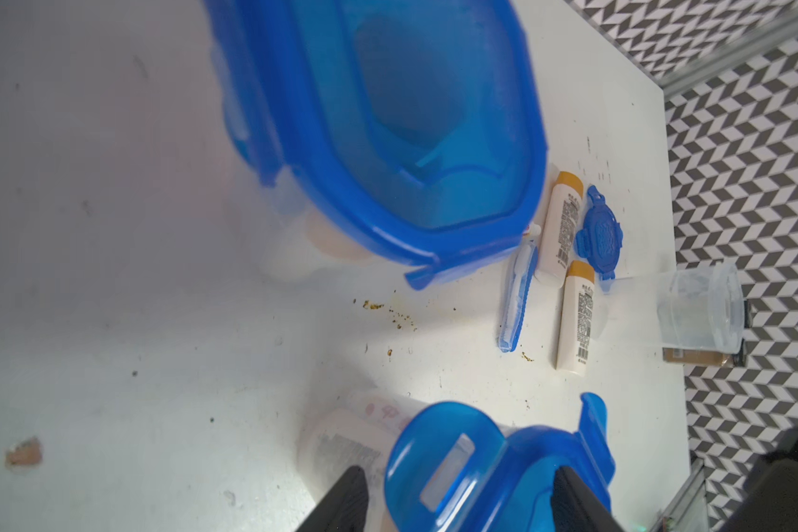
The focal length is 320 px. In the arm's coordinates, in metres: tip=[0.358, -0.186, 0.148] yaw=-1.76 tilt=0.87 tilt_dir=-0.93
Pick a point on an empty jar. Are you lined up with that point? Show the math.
Empty jar: at (699, 309)
Going straight down, the gripper lands at: (314, 406)
Error right in the picture ~ 0.311 m
Error up in the picture ~ 0.066 m
Picture right, in the arm's axes = (cos(yaw), sin(yaw)) = (cos(-1.76), sin(-1.76)) = (-0.188, -0.982)
Picture up, in the arm's axes = (-sin(yaw), cos(yaw)) = (0.982, -0.188)
Move = error right * picture right + error up * picture up = 0.311 * (-0.188, -0.982) + 0.066 * (0.982, -0.188) = (0.006, -0.318) m
Target = tip + move = (0.358, -0.186) + (0.006, -0.318) = (0.364, -0.504) m
Length of the move = sqrt(0.006**2 + (-0.318)**2) = 0.318 m
Lined up (within 0.02 m)? 0.318 >= 0.02, so no
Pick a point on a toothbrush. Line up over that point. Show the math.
Toothbrush: at (517, 297)
Going straight down, the gripper lands at: (314, 406)
Error right in the picture ~ 0.180 m
Error up in the picture ~ 0.076 m
Picture right, in the arm's axes = (cos(yaw), sin(yaw)) = (cos(-1.76), sin(-1.76)) = (-0.188, -0.982)
Picture up, in the arm's axes = (-sin(yaw), cos(yaw)) = (0.982, -0.188)
Move = error right * picture right + error up * picture up = 0.180 * (-0.188, -0.982) + 0.076 * (0.982, -0.188) = (0.041, -0.191) m
Target = tip + move = (0.358, -0.186) + (0.041, -0.191) = (0.399, -0.377) m
Length of the move = sqrt(0.041**2 + (-0.191)**2) = 0.195 m
Lined up before moving (within 0.02 m)? 0.195 >= 0.02, so no
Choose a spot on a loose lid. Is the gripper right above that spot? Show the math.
Loose lid: at (598, 231)
Going straight down, the gripper lands at: (314, 406)
Error right in the picture ~ 0.333 m
Error up in the picture ~ 0.167 m
Picture right, in the arm's axes = (cos(yaw), sin(yaw)) = (cos(-1.76), sin(-1.76)) = (-0.188, -0.982)
Picture up, in the arm's axes = (-sin(yaw), cos(yaw)) = (0.982, -0.188)
Move = error right * picture right + error up * picture up = 0.333 * (-0.188, -0.982) + 0.167 * (0.982, -0.188) = (0.101, -0.358) m
Target = tip + move = (0.358, -0.186) + (0.101, -0.358) = (0.459, -0.544) m
Length of the move = sqrt(0.101**2 + (-0.358)**2) = 0.372 m
Lined up (within 0.02 m)? 0.372 >= 0.02, so no
